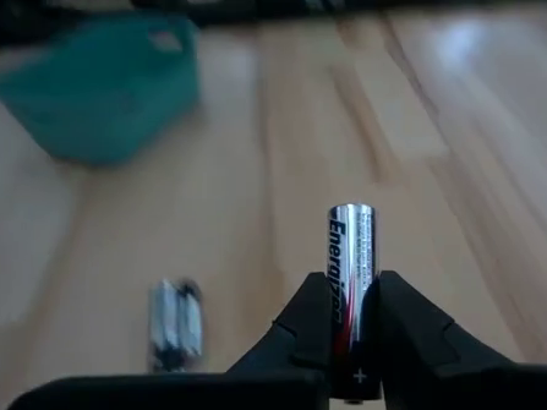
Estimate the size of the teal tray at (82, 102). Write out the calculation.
Physical size ≈ 15.5 cm
Edges: (33, 136), (193, 37)
Size in the image = √((193 - 33)² + (136 - 37)²) = 188 px
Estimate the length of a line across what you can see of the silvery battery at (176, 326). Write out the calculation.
Physical size ≈ 2.6 cm
Edges: (149, 326), (201, 326)
Size in the image = 201 - 149 = 52 px
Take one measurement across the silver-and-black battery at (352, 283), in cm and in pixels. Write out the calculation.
Physical size ≈ 4.9 cm
Edges: (350, 203), (355, 401)
Size in the image = √((355 - 350)² + (401 - 203)²) = 198 px
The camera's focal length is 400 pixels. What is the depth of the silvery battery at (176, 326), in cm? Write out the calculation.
Depth = focal length · physical size / size in the image = 400 · 2.6 / 52 = 20.0 cm
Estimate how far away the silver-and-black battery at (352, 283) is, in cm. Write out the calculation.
Depth = focal length · physical size / size in the image = 400 · 4.9 / 198 = 9.9 cm
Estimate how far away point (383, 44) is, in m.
0.44
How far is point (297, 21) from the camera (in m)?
0.51
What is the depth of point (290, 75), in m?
0.40
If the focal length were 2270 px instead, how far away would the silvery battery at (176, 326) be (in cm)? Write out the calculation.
Depth = focal length · physical size / size in the image = 2270 · 2.6 / 52 = 113.5 cm
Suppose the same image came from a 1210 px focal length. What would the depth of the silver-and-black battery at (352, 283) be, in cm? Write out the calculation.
Depth = focal length · physical size / size in the image = 1210 · 4.9 / 198 = 29.9 cm
